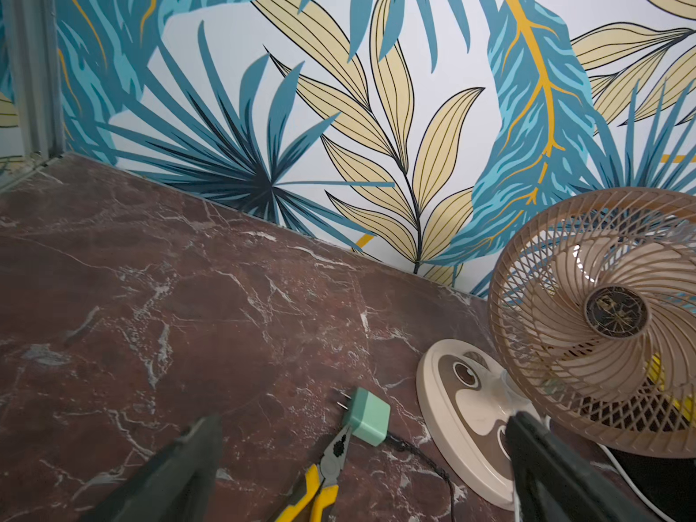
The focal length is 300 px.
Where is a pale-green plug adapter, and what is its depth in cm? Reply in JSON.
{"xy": [368, 414], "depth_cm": 32.6}
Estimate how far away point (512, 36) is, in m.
0.448
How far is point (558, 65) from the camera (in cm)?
47.9
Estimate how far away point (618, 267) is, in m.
0.320
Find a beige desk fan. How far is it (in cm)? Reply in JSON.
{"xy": [639, 302], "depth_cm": 30.8}
